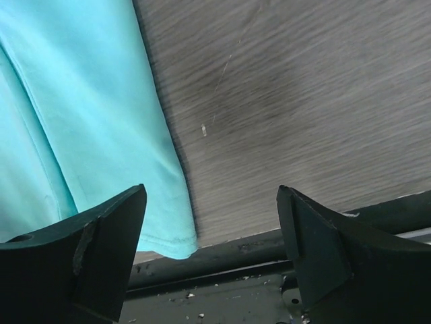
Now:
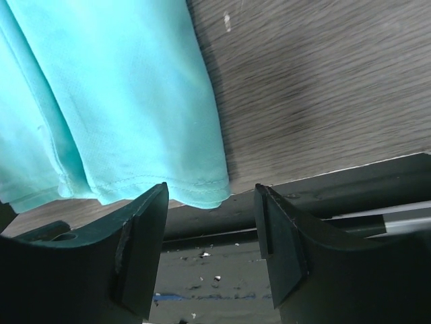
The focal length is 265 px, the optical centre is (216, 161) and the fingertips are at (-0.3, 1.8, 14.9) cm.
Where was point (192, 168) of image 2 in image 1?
[169, 229]
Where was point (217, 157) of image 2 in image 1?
[187, 221]
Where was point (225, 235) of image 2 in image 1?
[206, 277]
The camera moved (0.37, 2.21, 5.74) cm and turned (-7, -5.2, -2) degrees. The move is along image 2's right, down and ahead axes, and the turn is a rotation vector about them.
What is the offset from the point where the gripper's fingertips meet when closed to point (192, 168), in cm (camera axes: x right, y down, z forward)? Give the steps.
Same point in image 1: (169, 229)
Lens distortion: small
With the camera's turn undone = (169, 229) rotated by (7, 5.2, 2) degrees = (193, 194)
Disparity in y = 194 - 168 = 26 px
Pixels from centre = 194 - 161 = 33 px
Depth = (focal length × move down - pixels from centre × move ahead) / disparity = (265 × 2.21 - 33 × 5.74) / 26 = (585.65 - 189.42) / 26 = 396.23 / 26 = 15.2 cm
Right of the camera = (x - centre x) × depth / focal length = (192 - 216) × 15.2 / 265 = -1.4 cm
Down from the camera = (y - centre y) × depth / focal length = (168 - 161) × 15.2 / 265 = 0.4 cm
From the fingertips = (right, down, depth) - fingertips = (-1.4, 0.4, 15.2) - (-0.3, 1.8, 14.9) = (-1.1, -1.4, 0.3) cm
Between the fingers? maybe
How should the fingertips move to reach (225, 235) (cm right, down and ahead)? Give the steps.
Same point in image 1: (206, 277)
Lens distortion: small
With the camera's turn undone = (206, 277) rotated by (7, 5.2, 2) degrees = (227, 240)
Disparity in y = 240 - 235 = 5 px, too small to triangulate
Depth by eye ≈ 21.1 cm
Right of the camera = (x - centre x) × depth / focal length = (225 - 216) × 21.1 / 265 = 0.7 cm
Down from the camera = (y - centre y) × depth / focal length = (235 - 161) × 21.1 / 265 = 5.9 cm
From the fingertips = (right, down, depth) - fingertips = (0.7, 5.9, 21.1) - (-0.3, 1.8, 14.9) = (1.0, 4.1, 6.2) cm
Between the fingers? no
